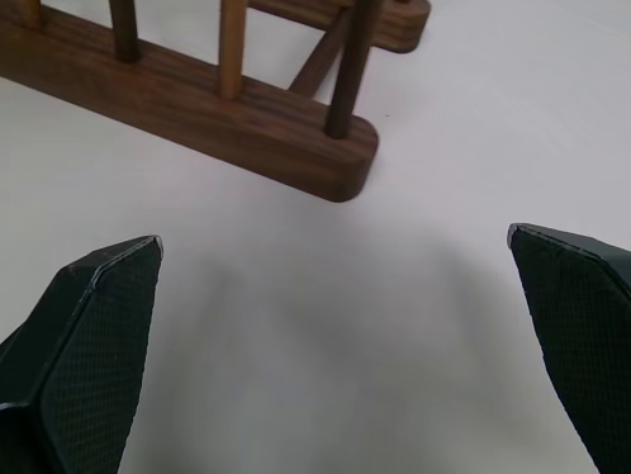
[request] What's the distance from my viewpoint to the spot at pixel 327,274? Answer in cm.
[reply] 14.1 centimetres
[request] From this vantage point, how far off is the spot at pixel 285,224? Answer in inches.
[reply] 5.9 inches
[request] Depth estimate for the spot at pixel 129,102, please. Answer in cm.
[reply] 15.9 centimetres
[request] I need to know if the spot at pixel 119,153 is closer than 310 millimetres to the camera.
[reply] Yep
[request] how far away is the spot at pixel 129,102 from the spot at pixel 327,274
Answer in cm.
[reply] 8.6 centimetres
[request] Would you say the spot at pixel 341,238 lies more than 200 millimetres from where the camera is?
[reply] Nope
